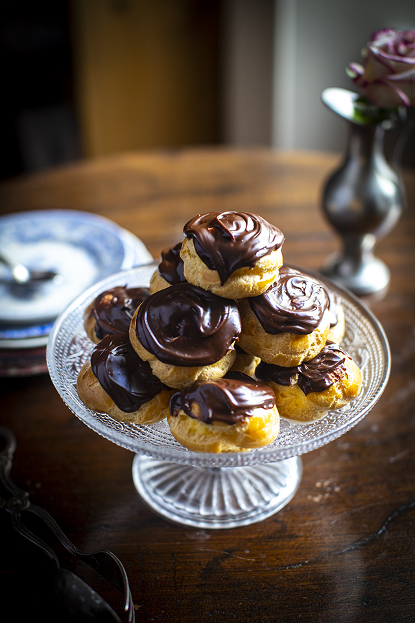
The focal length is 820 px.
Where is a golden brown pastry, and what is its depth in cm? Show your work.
Pixel: (224, 415)
Edges: (167, 418), (277, 413)
Span in the image = √((277 - 167)² + (418 - 413)²) = 110 px
Real span ≈ 6.2 cm
Distance = focal length · real span / span in the image = 820 · 6.2 / 110 = 46.2 cm
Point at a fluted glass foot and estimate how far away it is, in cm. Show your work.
Pixel: (216, 490)
Edges: (136, 488), (296, 490)
Span in the image = √((296 - 136)² + (490 - 488)²) = 160 px
Real span ≈ 10.7 cm
Distance = focal length · real span / span in the image = 820 · 10.7 / 160 = 54.8 cm
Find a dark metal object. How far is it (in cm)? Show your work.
Pixel: (360, 202)
Edges: (356, 95), (362, 293)
Span in the image = √((362 - 356)² + (293 - 95)²) = 198 px
Real span ≈ 17.2 cm
Distance = focal length · real span / span in the image = 820 · 17.2 / 198 = 71.2 cm
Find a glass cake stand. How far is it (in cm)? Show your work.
Pixel: (218, 473)
Edges: (67, 405), (355, 424)
Span in the image = √((355 - 67)² + (424 - 405)²) = 289 px
Real span ≈ 18.9 cm
Distance = focal length · real span / span in the image = 820 · 18.9 / 289 = 53.6 cm
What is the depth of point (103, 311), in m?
0.528
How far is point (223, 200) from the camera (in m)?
0.849
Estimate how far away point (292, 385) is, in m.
0.494
